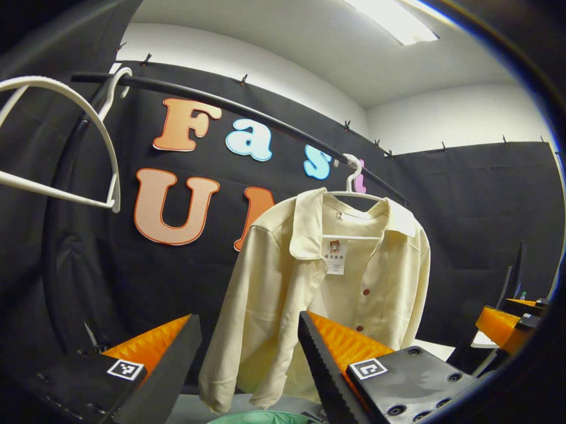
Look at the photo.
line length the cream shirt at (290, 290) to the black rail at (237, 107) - 0.355 meters.
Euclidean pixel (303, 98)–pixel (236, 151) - 1.241 meters.
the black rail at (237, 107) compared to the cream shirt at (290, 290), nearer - The black rail.
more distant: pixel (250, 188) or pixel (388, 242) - Pixel (250, 188).
